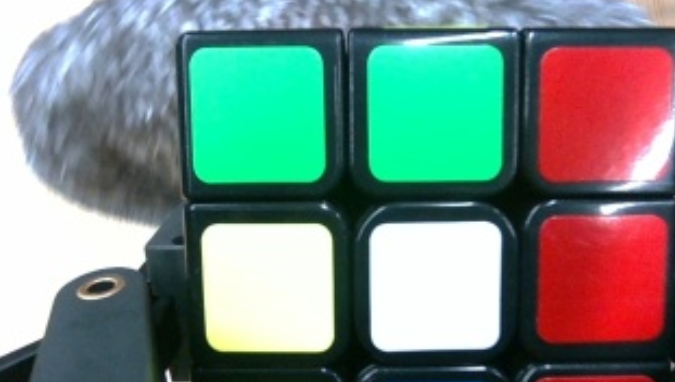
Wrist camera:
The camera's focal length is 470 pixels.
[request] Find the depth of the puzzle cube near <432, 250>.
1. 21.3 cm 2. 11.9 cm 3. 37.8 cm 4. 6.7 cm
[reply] 4
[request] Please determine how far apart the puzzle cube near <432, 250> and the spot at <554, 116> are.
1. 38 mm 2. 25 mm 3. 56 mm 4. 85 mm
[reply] 2
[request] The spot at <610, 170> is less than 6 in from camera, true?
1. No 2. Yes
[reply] 2
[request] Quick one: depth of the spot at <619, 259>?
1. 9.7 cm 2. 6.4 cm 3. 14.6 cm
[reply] 2
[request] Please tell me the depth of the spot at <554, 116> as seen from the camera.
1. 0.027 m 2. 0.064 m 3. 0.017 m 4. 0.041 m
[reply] 2
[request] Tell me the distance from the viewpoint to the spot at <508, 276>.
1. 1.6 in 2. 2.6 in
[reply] 2
